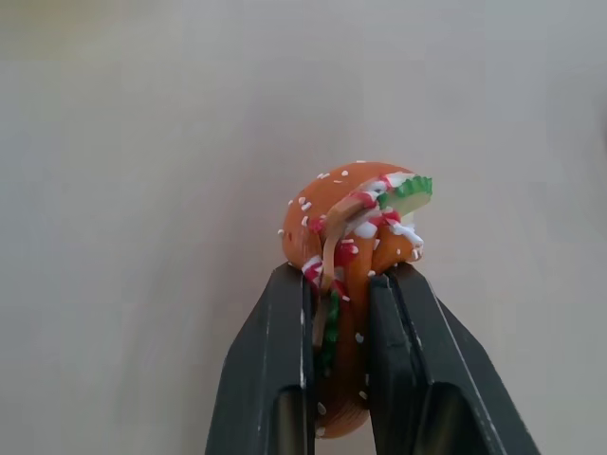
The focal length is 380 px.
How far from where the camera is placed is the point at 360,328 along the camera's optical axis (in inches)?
2.89

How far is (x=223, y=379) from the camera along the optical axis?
0.06 m

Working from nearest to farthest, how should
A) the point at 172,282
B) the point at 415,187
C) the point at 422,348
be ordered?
the point at 422,348 → the point at 415,187 → the point at 172,282

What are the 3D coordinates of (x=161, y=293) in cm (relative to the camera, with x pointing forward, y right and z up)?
(12.0, -4.4, -2.1)

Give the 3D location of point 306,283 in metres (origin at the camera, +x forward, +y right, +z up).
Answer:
(0.076, 0.002, -0.011)

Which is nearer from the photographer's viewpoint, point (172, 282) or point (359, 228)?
point (359, 228)

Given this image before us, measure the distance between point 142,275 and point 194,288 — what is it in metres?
0.02

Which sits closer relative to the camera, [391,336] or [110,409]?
[391,336]

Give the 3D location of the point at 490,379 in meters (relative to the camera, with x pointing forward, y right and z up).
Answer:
(0.059, 0.031, -0.024)

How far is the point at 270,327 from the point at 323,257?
0.02 meters

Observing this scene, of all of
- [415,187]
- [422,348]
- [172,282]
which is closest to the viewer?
[422,348]

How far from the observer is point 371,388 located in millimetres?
70

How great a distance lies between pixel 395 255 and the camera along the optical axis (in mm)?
78

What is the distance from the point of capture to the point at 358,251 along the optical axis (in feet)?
0.25

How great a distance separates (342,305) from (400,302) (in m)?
0.01

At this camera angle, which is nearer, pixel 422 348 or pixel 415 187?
pixel 422 348

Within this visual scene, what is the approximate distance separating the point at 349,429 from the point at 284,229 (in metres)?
0.04

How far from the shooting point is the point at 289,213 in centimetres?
8.8

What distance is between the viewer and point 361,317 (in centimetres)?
7.4

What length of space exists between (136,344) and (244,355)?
0.217 feet

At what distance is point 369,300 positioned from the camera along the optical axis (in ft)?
0.24

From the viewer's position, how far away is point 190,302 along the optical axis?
118mm
